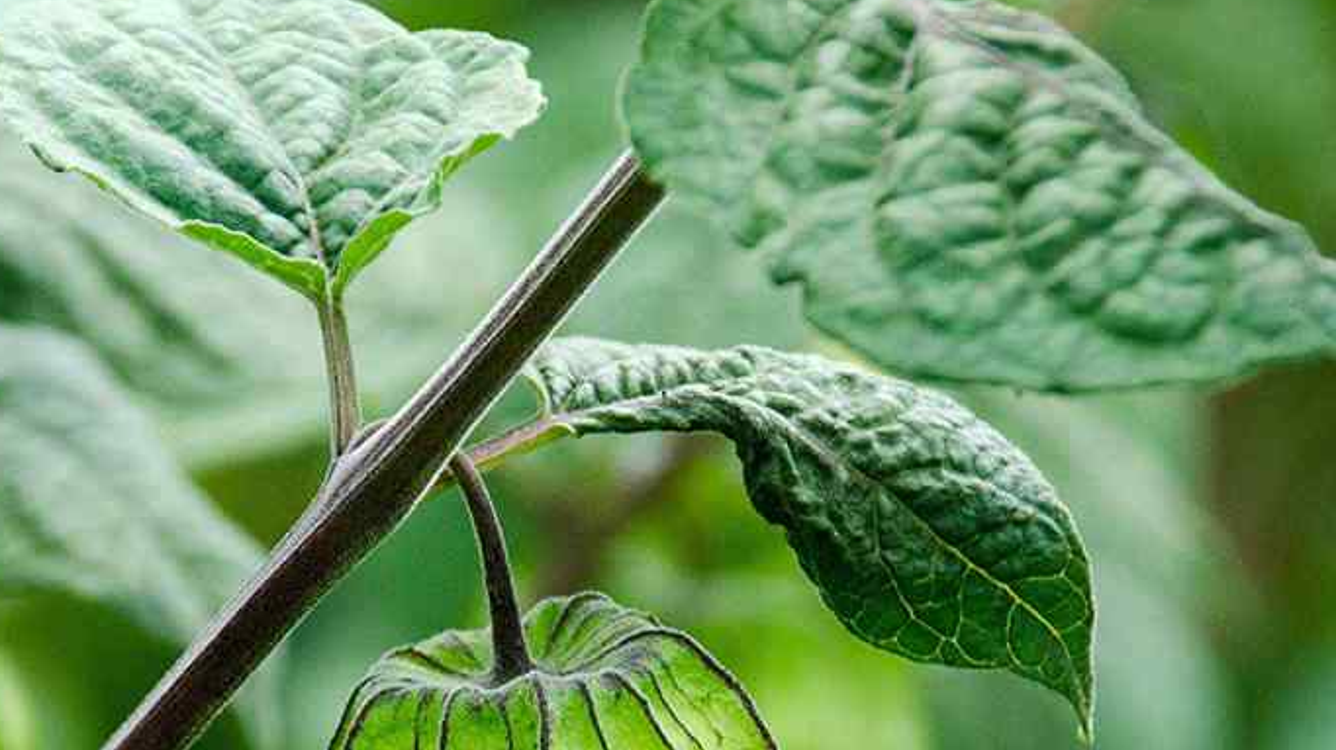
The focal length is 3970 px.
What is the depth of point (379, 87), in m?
0.283
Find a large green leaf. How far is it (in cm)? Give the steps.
Pixel: (868, 498)
Edges: (559, 341), (1088, 623)
Apparent size = sqrt((1088 - 559)**2 + (623 - 341)**2) = 599 px
Real size ~ 4.1 cm
Distance from the camera = focal length * real size / apparent size = 3970 * 4.1 / 599 = 27.2 cm
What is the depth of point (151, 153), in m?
0.269
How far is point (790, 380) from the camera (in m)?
0.281
